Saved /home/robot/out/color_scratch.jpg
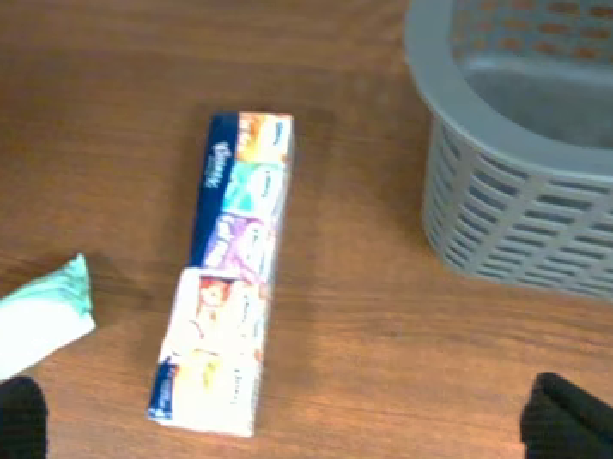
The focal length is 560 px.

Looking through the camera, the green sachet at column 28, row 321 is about 45.0 centimetres away.
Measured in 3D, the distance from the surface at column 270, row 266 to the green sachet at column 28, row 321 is 20.0 centimetres.
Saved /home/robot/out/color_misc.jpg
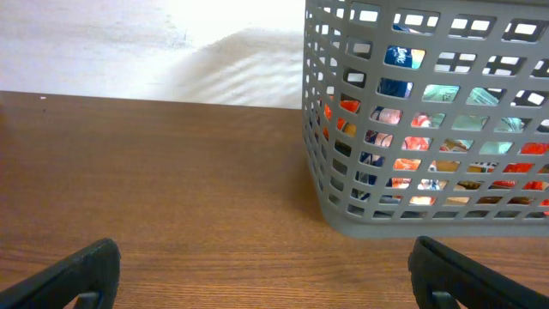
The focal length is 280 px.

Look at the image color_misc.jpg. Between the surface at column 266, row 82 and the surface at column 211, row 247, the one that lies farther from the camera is the surface at column 266, row 82.
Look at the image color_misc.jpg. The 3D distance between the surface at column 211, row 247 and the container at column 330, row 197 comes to 14.2 centimetres.
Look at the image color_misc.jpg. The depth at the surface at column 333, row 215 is 32.4 centimetres.
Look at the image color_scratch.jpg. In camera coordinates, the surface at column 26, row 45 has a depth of 61.2 centimetres.
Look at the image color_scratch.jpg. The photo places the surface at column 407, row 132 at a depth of 54.7 centimetres.
